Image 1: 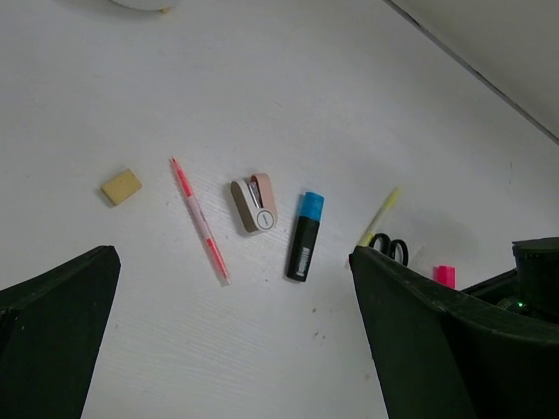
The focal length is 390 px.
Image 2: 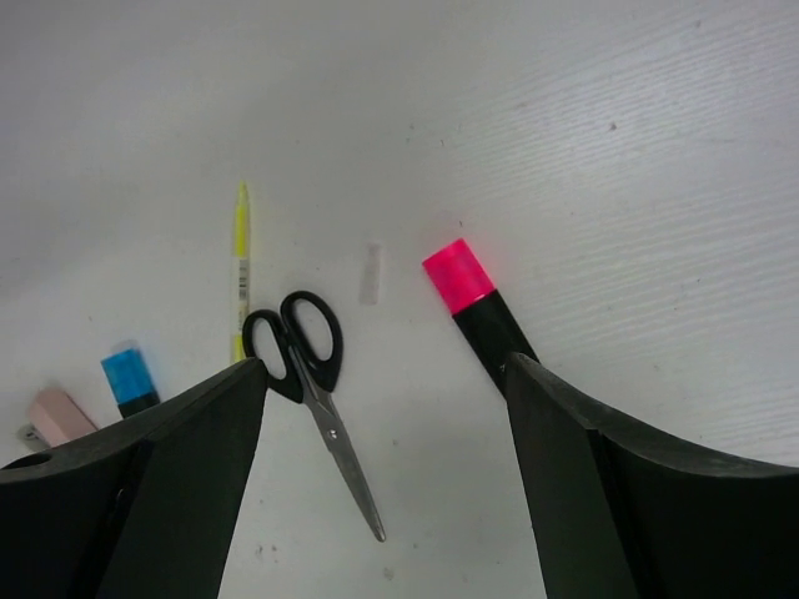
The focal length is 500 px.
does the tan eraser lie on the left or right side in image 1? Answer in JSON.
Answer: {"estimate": "left"}
